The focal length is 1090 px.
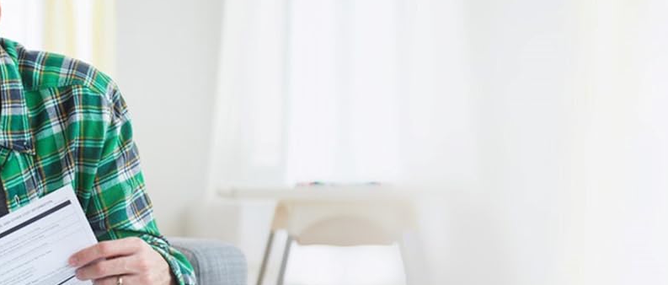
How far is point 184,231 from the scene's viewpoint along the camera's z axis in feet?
13.4

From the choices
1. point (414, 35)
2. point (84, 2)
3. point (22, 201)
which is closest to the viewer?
point (22, 201)

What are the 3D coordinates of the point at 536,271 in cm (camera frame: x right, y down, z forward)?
(54, 35, 290)

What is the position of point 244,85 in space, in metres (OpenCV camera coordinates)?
(-0.32, -0.20, 3.90)

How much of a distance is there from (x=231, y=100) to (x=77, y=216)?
277 centimetres

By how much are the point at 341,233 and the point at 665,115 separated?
90cm

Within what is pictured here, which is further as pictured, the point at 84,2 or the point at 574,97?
the point at 84,2

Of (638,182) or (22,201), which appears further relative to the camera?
(638,182)

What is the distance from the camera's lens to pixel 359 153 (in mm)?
3461

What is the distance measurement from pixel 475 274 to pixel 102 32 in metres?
1.64

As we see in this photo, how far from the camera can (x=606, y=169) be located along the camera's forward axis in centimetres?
278

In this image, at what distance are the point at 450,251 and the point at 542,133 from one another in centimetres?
46

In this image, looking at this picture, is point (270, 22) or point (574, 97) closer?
point (574, 97)

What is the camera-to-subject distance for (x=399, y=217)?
3.09 meters

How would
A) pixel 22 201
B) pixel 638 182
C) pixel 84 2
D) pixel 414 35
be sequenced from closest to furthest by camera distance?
pixel 22 201, pixel 638 182, pixel 414 35, pixel 84 2

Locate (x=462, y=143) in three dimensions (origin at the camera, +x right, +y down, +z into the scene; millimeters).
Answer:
(372, 4, 3166)

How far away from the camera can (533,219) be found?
294cm

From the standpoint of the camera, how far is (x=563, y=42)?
2.83m

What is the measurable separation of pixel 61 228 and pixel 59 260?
36 millimetres

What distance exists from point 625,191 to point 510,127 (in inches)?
15.8

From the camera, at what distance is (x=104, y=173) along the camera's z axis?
1.53 m

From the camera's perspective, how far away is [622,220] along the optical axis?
9.00 ft

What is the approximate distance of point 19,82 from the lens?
5.02ft
